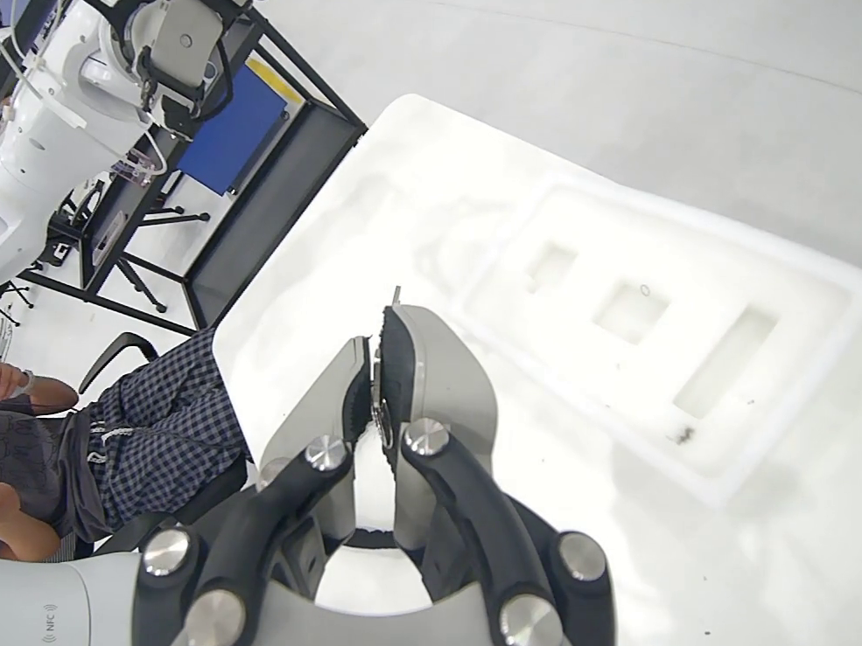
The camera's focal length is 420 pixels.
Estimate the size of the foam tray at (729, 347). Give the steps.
Real size ≈ 30.7 cm
Edges: (529, 200), (806, 401)
Size in pixels = √((806 − 529)² + (401 − 200)²) = 342 px
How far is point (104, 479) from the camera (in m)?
0.908
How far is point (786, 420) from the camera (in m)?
0.279
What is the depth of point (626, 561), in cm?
34.0
